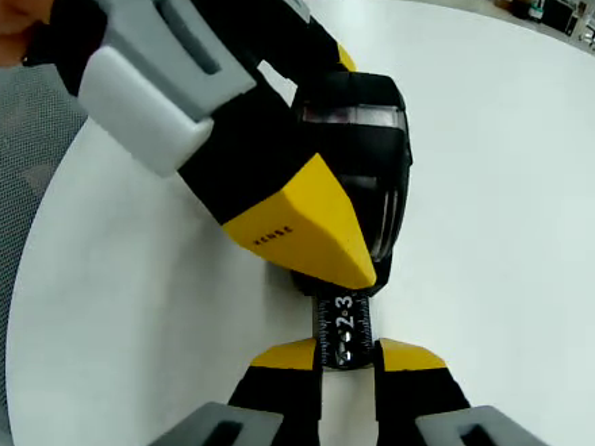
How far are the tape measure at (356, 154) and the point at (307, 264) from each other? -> about 1.4 inches
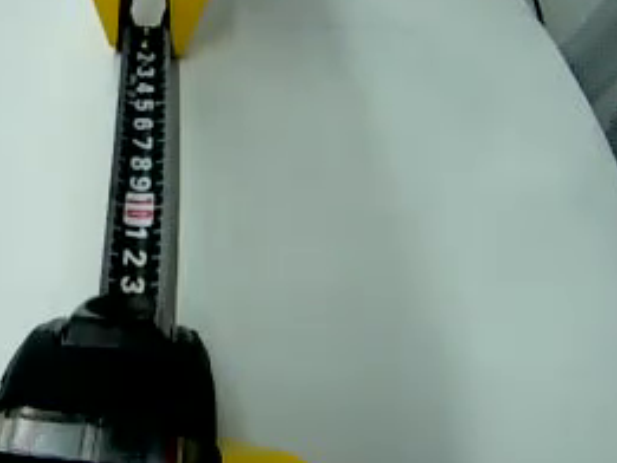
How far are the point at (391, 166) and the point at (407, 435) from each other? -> about 4.4 inches
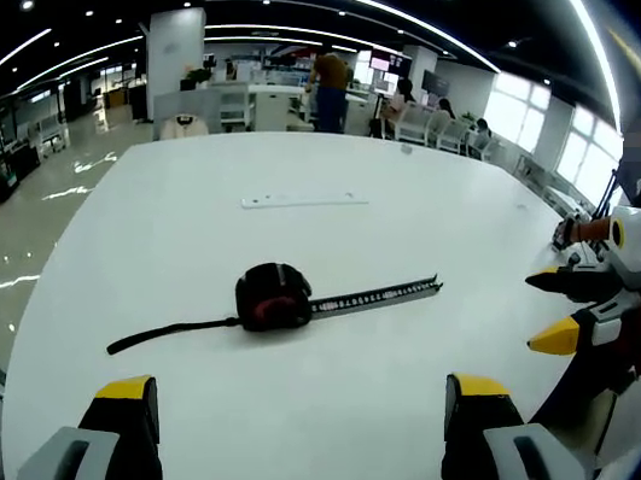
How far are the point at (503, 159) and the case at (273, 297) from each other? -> about 201.1 inches
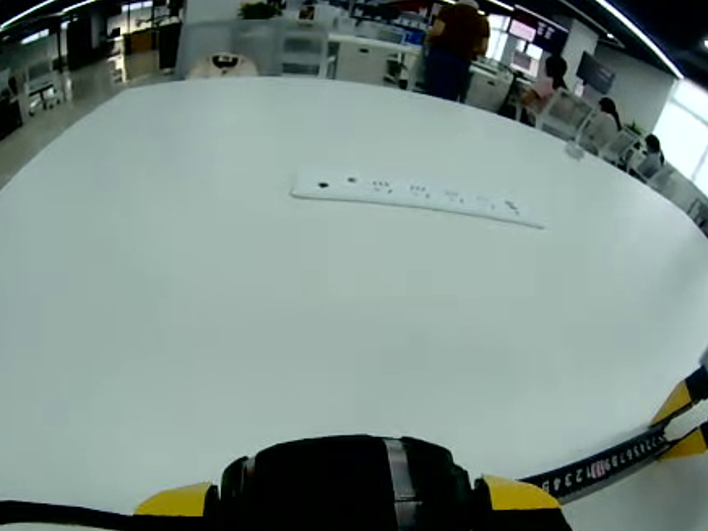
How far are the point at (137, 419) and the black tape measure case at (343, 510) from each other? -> about 5.4 inches
